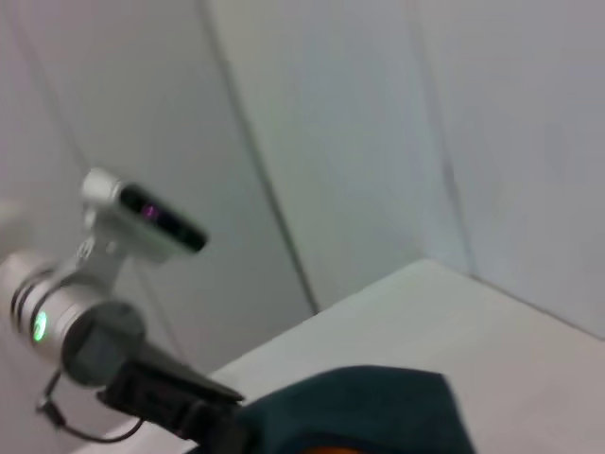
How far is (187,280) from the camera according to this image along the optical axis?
53.93 inches

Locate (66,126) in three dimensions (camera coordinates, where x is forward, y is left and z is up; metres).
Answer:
(1.219, 0.511, 0.217)

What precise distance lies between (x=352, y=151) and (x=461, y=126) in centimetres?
25.2

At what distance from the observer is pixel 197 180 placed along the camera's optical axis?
1.31m

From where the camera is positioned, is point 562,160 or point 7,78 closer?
point 562,160

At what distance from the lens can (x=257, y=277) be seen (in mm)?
1411

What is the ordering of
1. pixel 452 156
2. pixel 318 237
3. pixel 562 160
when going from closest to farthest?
1. pixel 562 160
2. pixel 452 156
3. pixel 318 237

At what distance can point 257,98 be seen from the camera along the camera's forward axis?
1.05m

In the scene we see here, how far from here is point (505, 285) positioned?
59.7 centimetres

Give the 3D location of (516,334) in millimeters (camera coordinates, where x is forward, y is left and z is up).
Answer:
(546, -197, -100)

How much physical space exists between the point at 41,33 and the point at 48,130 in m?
0.19

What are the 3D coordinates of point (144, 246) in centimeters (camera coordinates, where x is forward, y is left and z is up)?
(43.1, 12.3, -1.3)

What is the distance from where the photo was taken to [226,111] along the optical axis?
128.1 centimetres

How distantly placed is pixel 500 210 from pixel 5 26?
1059 millimetres

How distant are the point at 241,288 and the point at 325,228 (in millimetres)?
469

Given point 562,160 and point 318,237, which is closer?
point 562,160

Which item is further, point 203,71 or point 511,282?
point 203,71

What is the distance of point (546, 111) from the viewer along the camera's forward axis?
43.3 centimetres

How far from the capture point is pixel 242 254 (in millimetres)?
1385

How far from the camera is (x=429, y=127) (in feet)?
1.90

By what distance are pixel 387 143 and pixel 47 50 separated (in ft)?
2.76

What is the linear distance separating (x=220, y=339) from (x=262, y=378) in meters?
0.83

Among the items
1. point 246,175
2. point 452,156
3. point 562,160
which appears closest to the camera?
point 562,160
